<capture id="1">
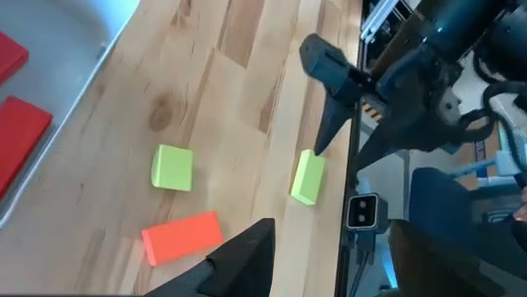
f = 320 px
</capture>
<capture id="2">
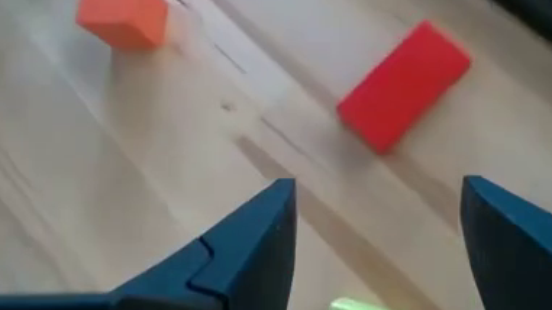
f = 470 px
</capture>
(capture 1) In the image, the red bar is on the left.
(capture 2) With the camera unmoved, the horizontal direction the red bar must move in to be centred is left.
